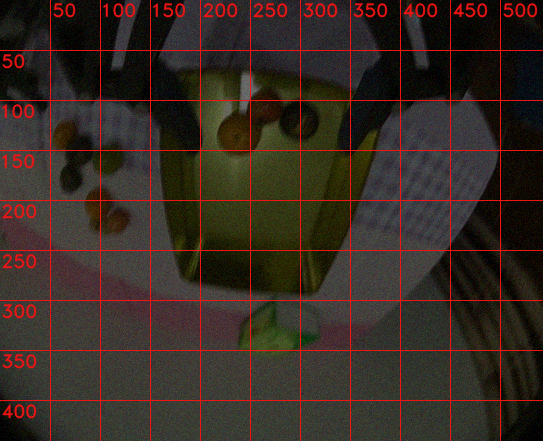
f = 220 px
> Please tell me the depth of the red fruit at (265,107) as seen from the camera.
15.8 centimeters
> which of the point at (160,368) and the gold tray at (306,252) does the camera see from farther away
the point at (160,368)
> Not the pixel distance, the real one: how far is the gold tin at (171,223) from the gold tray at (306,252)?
17.4 centimeters
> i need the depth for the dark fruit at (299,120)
17.0 centimeters
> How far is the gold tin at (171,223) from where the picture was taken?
20.6 centimeters
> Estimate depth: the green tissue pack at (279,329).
30.7 centimeters
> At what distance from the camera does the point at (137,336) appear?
39.2 centimeters
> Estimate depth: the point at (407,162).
21.1 centimeters
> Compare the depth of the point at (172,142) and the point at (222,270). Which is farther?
the point at (222,270)
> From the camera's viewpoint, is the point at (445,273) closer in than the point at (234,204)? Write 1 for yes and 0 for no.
0
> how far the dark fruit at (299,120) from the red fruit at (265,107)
3.1 centimeters
